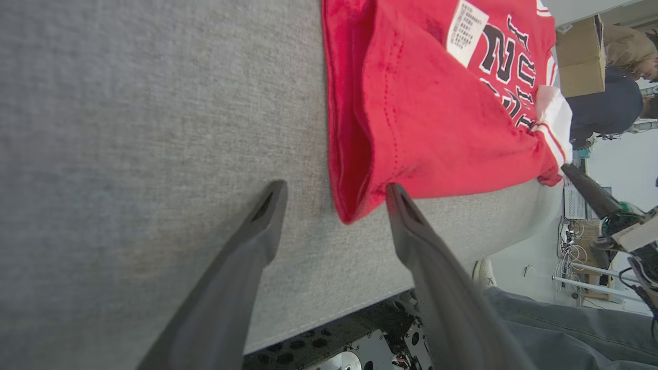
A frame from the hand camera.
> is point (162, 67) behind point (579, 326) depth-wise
No
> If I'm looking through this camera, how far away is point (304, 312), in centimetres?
The depth of point (304, 312) is 12.6 cm.
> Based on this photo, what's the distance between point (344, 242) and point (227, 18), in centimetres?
Measured point to point, point (344, 242) and point (227, 18) are 11.3 cm apart.
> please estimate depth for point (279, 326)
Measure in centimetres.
The camera's distance to point (279, 326) comes out to 11.8 cm.
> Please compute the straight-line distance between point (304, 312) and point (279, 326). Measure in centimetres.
The real-world distance between point (304, 312) and point (279, 326) is approximately 1.4 cm.
